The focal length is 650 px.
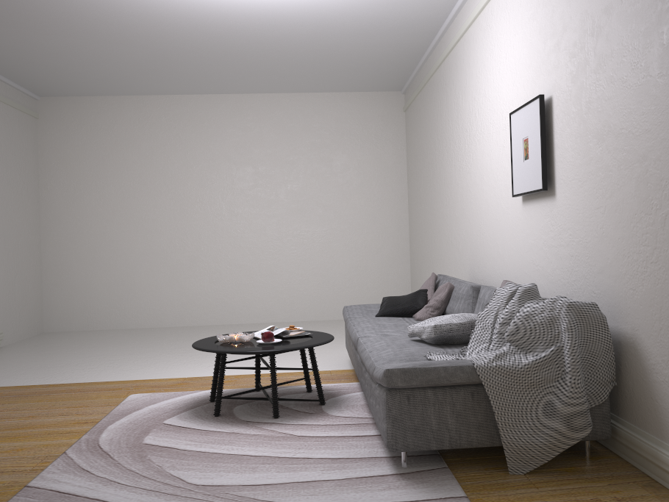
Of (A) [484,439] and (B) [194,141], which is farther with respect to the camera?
(B) [194,141]

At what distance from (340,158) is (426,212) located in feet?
6.05

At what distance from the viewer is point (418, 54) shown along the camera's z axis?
7.39 meters

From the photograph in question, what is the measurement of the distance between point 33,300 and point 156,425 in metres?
5.57

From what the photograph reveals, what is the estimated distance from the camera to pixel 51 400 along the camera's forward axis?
4.83 metres

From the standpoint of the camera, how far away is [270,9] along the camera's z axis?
19.3ft

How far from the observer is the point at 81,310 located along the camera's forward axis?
29.7 feet

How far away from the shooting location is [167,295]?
9.10 meters

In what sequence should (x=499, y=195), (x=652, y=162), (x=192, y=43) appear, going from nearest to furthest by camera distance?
(x=652, y=162), (x=499, y=195), (x=192, y=43)

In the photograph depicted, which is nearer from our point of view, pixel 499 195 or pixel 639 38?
pixel 639 38

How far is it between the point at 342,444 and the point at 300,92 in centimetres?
655

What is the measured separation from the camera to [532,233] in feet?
13.9

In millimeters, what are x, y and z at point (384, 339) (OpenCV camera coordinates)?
(320, 567, 4188)

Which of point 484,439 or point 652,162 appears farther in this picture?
point 484,439

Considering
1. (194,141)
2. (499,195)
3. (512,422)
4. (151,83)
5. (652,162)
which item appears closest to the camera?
(652,162)

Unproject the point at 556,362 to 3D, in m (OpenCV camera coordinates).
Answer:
(1.03, 0.52, 2.98)

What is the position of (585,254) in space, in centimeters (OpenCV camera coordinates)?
(134, 2, 344)

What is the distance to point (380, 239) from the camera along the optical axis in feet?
30.3

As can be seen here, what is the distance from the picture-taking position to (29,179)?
28.5 feet

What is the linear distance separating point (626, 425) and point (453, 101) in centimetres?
396

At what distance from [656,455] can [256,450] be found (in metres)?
1.91

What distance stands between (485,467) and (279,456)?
101cm

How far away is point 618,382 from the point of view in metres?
3.13
